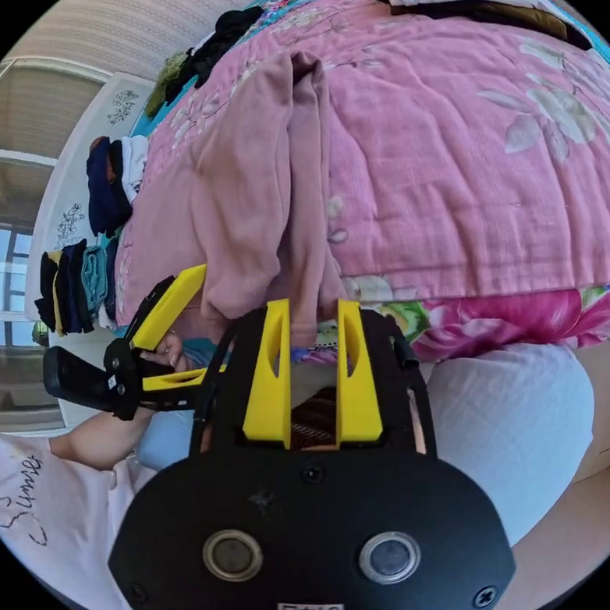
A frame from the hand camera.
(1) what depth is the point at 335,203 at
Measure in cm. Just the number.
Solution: 15.4
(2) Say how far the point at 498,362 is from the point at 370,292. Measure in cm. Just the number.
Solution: 12.6
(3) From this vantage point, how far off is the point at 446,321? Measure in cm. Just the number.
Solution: 13.8
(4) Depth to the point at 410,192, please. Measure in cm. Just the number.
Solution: 12.6
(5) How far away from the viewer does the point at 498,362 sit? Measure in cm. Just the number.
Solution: 13.2
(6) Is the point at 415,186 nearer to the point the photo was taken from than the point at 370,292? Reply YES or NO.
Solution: YES
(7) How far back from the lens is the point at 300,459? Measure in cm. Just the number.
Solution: 4.8
